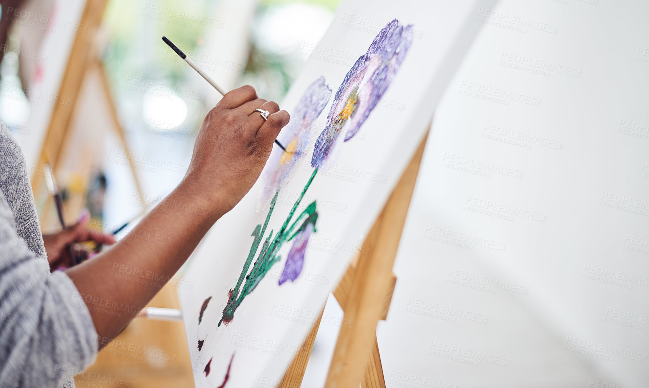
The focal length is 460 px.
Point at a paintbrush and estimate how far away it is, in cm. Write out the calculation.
Pixel: (202, 74)
Opposite edges: (162, 37), (285, 150)
Size in pixels = √((285 - 162)² + (150 - 37)²) = 167 px
Actual size ≈ 17.0 cm
Depth = focal length · actual size / size in pixels = 460 · 17.0 / 167 = 46.8 cm
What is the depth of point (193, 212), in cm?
37.6
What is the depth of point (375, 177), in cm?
34.6
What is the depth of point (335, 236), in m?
0.354
